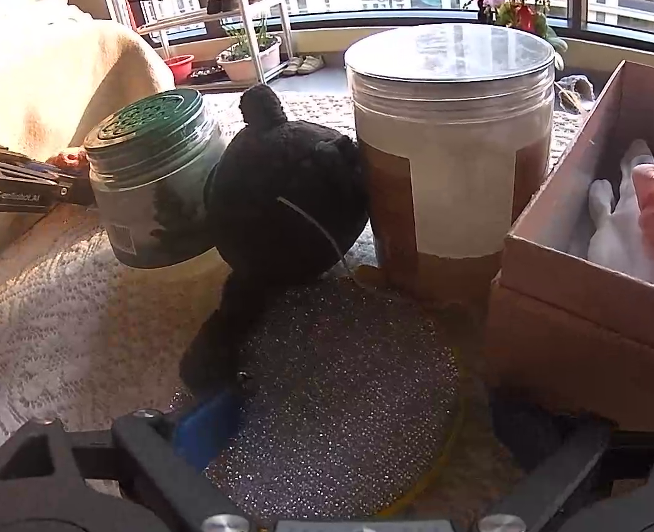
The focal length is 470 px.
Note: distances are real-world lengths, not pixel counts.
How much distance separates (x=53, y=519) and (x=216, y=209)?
14.5cm

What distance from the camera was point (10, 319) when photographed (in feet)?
0.801

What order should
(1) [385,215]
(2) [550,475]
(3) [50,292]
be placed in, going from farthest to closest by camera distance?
(3) [50,292], (1) [385,215], (2) [550,475]

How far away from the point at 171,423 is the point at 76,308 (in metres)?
0.182

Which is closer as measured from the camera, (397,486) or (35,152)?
(397,486)

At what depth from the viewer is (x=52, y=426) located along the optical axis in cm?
7.9

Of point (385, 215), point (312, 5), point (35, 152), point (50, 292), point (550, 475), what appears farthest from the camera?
point (312, 5)

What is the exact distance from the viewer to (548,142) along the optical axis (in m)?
0.140

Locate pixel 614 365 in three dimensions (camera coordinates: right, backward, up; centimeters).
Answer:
(7.4, -10.3, -2.6)

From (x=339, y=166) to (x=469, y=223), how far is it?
4.9 cm

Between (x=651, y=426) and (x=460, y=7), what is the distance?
83.64 inches

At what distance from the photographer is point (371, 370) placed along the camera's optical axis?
0.505 ft

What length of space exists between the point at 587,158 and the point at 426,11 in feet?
6.615

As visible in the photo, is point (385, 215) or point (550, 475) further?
point (385, 215)

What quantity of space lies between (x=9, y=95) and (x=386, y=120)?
33.4cm

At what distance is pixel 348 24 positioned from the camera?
200.7 cm

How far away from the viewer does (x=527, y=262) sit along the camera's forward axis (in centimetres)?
10.8

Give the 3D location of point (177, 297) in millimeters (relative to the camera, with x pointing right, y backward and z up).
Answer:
(-74, -223, -15)

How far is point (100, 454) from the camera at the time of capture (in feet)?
0.253

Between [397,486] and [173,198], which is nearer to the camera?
[397,486]

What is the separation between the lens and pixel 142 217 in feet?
0.667

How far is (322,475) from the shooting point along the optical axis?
13.0 centimetres

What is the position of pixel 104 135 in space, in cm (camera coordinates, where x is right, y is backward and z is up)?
(-10.9, -20.4, 6.3)
